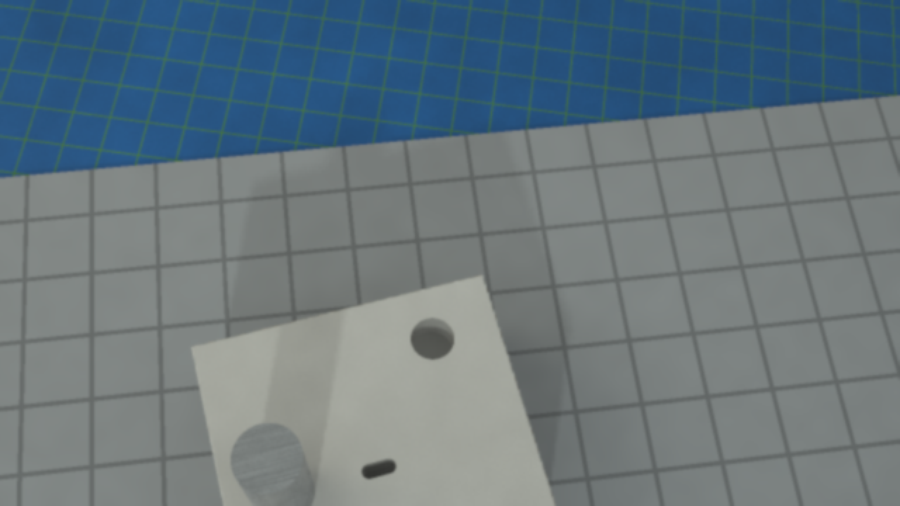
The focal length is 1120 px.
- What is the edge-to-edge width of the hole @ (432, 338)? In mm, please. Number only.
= 13
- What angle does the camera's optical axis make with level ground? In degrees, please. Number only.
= 66
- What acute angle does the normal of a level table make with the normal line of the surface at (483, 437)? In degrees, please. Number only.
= 0
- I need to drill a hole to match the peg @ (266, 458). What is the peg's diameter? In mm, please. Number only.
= 18
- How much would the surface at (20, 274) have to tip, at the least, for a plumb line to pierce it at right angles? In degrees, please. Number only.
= 0
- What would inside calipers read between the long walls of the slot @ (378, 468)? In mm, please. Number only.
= 4
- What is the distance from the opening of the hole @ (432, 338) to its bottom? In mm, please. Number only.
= 13
